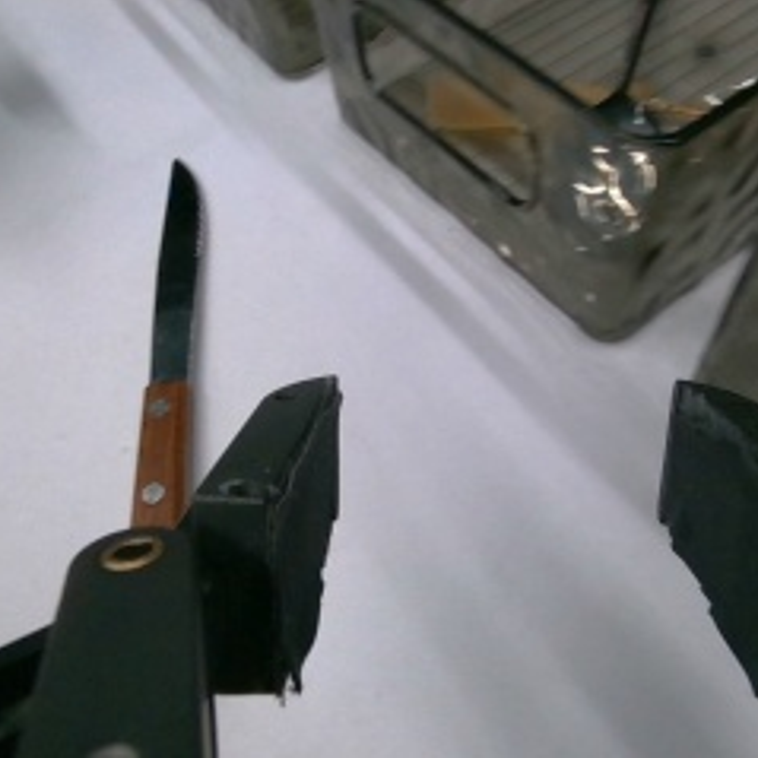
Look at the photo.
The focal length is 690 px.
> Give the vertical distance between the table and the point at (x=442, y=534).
about 0.0 cm
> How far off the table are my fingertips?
about 7.5 cm
